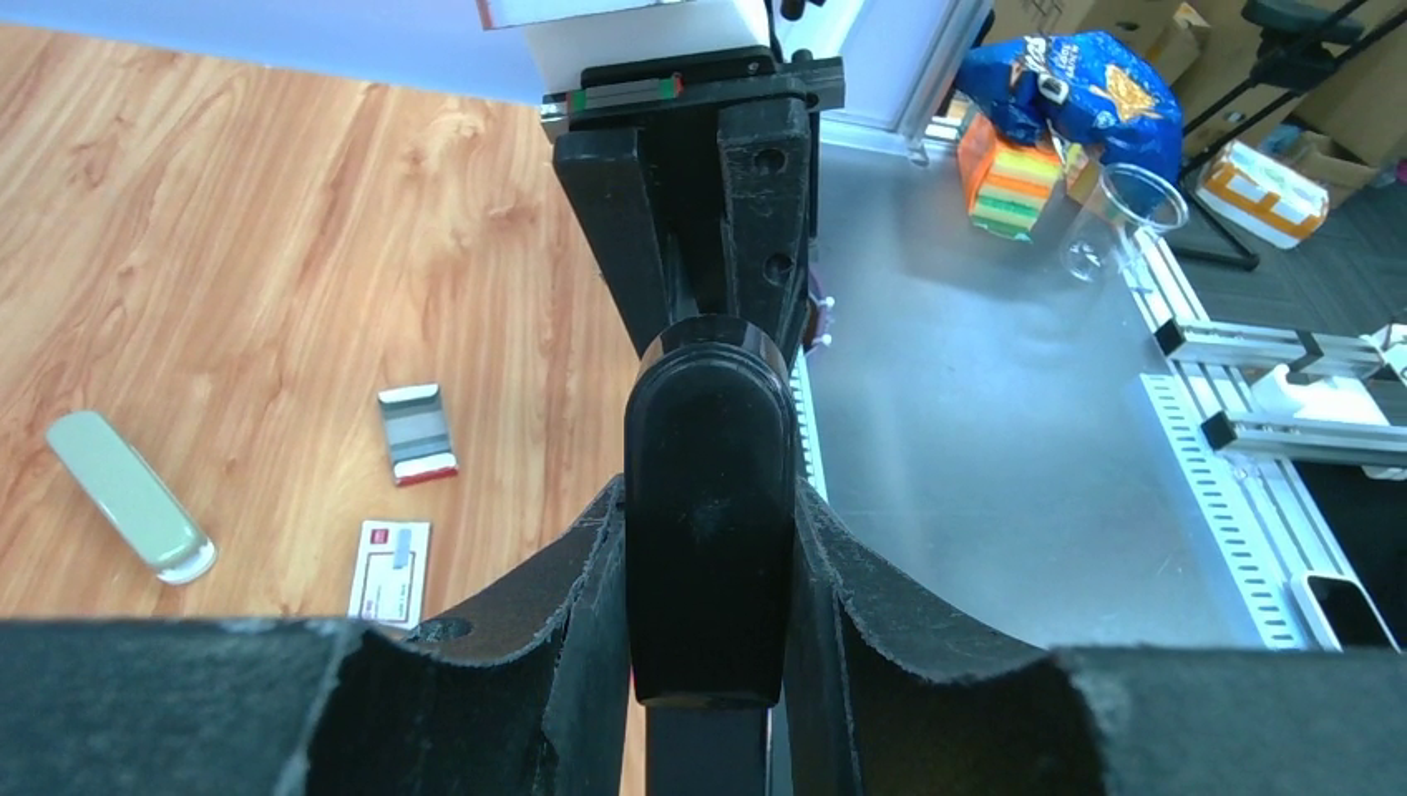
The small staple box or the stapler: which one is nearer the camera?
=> the stapler
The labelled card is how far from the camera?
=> 41.8 centimeters
